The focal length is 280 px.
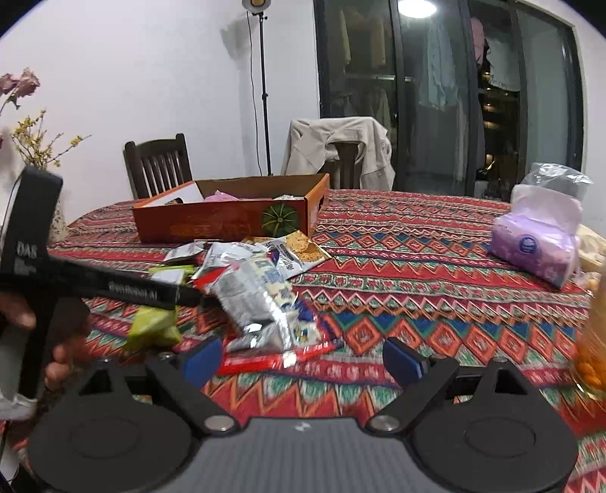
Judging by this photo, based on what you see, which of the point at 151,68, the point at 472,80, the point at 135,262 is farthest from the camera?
the point at 472,80

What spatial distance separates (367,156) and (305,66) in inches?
40.49

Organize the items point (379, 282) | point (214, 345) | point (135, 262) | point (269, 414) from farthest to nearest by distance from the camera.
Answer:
point (135, 262)
point (379, 282)
point (269, 414)
point (214, 345)

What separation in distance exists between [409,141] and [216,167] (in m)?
1.423

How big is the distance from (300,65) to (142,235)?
1.827 meters

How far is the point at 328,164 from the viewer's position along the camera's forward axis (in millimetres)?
1311

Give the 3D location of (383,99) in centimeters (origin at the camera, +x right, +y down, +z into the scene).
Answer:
(58.7, -128.8, 173.8)

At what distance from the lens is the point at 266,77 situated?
1.654 metres

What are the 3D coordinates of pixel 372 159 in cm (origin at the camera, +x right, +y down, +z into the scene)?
(31.8, -53.5, 121.9)

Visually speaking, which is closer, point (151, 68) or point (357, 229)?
point (357, 229)

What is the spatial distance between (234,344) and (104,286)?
0.104m

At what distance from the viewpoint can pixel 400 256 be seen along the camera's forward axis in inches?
14.01

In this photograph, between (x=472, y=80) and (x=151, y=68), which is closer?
(x=151, y=68)

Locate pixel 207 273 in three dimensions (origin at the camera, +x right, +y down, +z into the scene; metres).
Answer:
(-0.108, -0.001, 0.302)

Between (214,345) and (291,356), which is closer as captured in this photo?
(214,345)

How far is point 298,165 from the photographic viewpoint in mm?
1303

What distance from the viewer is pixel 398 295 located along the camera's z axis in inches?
10.89

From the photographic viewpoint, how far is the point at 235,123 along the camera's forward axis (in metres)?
1.776

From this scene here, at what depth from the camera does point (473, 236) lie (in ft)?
1.356

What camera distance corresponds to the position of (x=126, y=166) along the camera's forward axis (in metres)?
0.907

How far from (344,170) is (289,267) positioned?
1.123m

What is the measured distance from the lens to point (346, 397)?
17.6 centimetres

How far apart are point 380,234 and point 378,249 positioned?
2.45 inches
